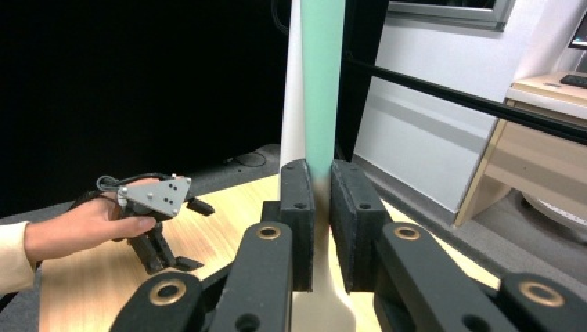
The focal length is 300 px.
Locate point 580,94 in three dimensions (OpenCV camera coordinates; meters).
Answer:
(1.027, -0.257, 1.064)

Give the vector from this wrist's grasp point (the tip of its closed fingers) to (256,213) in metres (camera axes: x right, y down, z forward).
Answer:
(-0.077, 0.081, 0.462)

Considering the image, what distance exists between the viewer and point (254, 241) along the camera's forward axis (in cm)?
6.6

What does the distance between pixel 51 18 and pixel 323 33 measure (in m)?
1.388

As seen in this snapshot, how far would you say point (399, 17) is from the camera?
1511 mm

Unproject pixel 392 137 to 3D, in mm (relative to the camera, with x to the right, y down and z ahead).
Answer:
(570, -166, 1707)

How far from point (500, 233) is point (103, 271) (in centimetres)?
171.0

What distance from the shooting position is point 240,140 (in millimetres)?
1818

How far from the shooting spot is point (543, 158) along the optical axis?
46.08 inches

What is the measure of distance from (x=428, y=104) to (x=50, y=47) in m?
1.616

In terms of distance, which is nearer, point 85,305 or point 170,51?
point 85,305

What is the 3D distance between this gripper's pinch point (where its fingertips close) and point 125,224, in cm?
32.5

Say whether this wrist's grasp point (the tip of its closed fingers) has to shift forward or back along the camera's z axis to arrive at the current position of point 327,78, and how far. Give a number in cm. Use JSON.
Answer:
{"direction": "back", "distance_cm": 2.7}

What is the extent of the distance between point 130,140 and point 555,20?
184.8cm

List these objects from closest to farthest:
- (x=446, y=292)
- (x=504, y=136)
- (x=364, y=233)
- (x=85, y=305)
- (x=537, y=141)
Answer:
(x=446, y=292) < (x=364, y=233) < (x=85, y=305) < (x=537, y=141) < (x=504, y=136)

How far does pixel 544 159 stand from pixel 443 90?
0.510 m

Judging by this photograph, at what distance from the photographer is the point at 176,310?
51 millimetres

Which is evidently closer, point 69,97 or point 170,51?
point 69,97

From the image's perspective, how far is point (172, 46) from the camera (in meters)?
1.336

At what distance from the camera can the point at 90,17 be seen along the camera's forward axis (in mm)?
1116

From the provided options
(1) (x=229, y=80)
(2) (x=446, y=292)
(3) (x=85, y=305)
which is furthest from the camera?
(1) (x=229, y=80)

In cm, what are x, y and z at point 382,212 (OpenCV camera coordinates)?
(2.3, 1.1, 7.6)

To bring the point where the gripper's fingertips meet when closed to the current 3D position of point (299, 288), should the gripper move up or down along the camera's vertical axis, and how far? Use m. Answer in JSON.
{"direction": "down", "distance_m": 0.025}

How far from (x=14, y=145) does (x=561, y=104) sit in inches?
80.93

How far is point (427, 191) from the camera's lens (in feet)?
5.287

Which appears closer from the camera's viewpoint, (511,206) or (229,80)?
(229,80)

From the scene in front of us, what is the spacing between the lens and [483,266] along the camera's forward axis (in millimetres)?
1302
